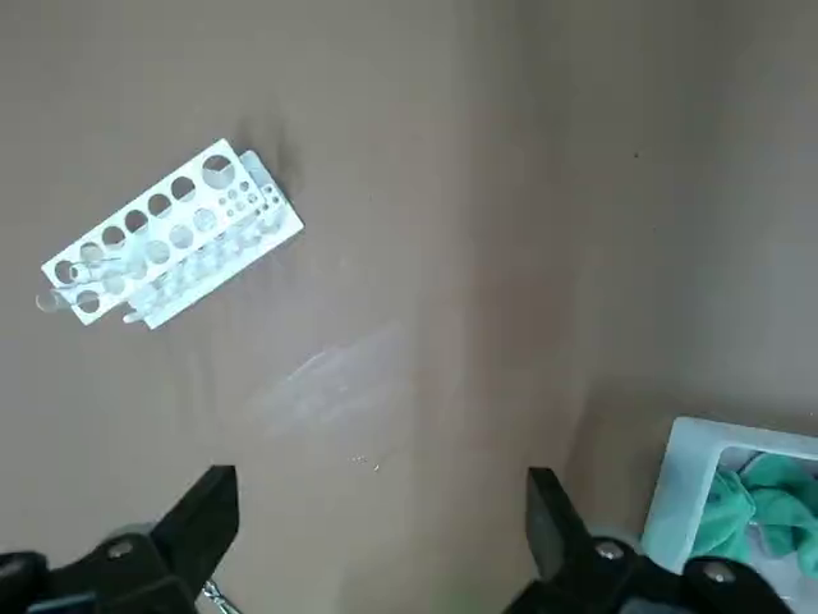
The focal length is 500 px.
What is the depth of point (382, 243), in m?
0.565
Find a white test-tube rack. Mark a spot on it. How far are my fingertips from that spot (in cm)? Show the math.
Where the fingertips would meet: pixel (385, 475), depth ≈ 15.6 cm
White test-tube rack: pixel (220, 211), depth ≈ 46.0 cm
Ahead = object depth - fingertip depth = 46.0 - 15.6 = 30.4 cm
Right of the fingertips ≈ -16.9 cm
Down from the fingertips ≈ -14.6 cm
Total distance = sqrt(ahead^2 + right^2 + down^2) = sqrt(30.4^2 + (-16.9)^2 + (-14.6)^2) = 37.7 cm
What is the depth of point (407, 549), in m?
0.643
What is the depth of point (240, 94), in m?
0.532
